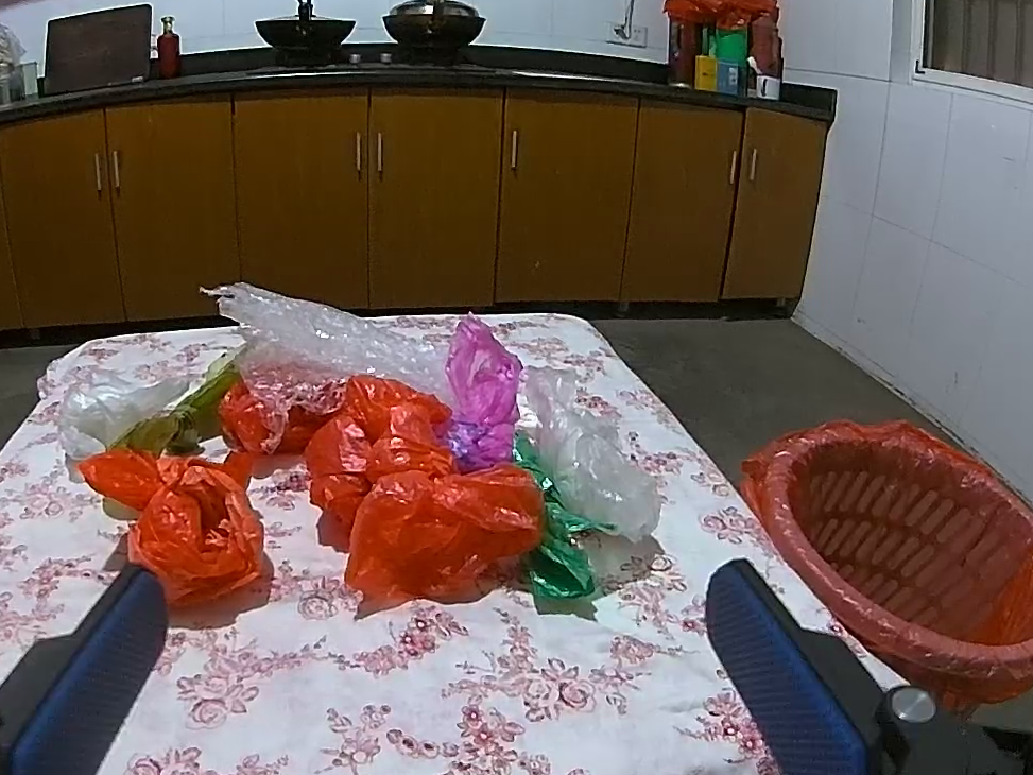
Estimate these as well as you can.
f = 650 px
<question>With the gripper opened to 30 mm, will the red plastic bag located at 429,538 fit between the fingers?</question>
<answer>Nope</answer>
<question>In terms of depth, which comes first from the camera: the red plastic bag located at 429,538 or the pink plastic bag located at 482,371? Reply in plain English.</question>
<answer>The red plastic bag is in front.</answer>
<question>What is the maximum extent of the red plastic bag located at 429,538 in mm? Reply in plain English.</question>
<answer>I'd put the red plastic bag located at 429,538 at 101 mm.</answer>
